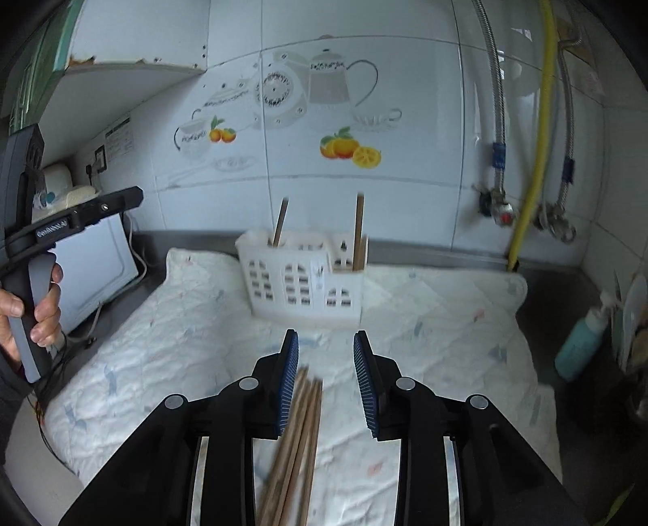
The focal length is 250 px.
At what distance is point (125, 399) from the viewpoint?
0.826 feet

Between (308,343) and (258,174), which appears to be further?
(258,174)

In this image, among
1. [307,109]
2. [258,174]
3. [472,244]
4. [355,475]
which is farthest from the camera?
[258,174]

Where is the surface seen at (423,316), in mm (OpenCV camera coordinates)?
(175, 73, 409)

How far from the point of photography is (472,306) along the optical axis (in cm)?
39.1

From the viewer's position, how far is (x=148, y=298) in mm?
479

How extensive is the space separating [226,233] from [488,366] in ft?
1.781

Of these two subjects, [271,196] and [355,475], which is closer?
[355,475]

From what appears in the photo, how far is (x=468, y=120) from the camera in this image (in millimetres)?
278

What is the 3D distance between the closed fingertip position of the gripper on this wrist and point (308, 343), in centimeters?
25.5

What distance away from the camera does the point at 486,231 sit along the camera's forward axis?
0.358 m

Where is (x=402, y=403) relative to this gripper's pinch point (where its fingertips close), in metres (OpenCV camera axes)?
(0.025, 0.006, -0.058)

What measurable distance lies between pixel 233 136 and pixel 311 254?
0.282 meters

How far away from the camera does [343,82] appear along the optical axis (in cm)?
30.1

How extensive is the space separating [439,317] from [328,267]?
0.728 feet

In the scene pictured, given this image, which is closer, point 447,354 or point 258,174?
point 447,354

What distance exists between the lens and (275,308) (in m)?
0.401

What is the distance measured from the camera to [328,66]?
0.951 feet

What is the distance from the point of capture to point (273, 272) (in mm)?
364

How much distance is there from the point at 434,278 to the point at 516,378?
219 mm

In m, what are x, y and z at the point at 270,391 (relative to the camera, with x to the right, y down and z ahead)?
(-0.018, 0.039, 0.076)

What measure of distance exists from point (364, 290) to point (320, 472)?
0.306 meters

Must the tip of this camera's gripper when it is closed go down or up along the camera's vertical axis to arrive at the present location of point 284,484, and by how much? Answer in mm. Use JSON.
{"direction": "down", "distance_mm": 176}

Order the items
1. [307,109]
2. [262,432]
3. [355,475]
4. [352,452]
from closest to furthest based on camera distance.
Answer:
1. [262,432]
2. [355,475]
3. [352,452]
4. [307,109]

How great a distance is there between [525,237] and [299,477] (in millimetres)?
491

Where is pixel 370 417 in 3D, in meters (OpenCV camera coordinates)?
(0.016, 0.049, 0.075)

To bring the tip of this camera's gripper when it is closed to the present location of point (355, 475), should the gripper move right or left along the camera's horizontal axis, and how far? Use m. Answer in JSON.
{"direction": "right", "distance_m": 0.032}
